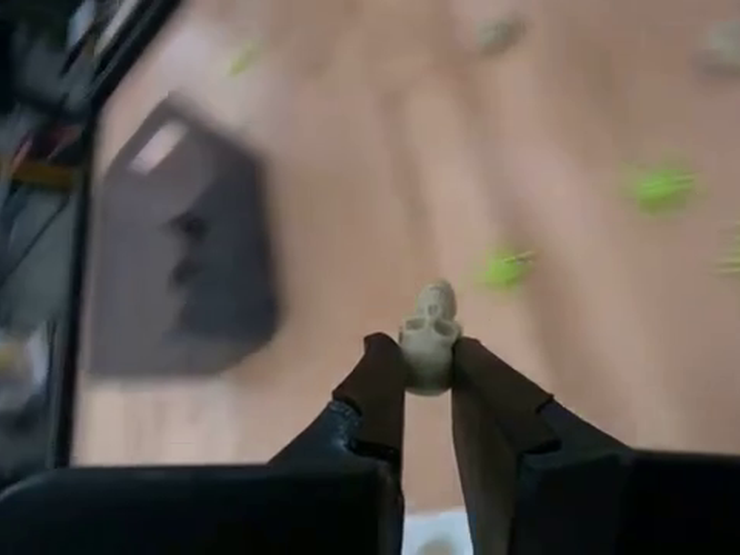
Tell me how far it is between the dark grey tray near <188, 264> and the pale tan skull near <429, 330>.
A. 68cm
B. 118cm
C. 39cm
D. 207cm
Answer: C.
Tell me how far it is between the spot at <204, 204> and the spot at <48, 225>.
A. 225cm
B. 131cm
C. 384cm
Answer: C.
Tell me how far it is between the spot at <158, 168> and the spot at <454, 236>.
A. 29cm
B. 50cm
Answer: A.
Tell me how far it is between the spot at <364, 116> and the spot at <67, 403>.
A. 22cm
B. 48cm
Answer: B.
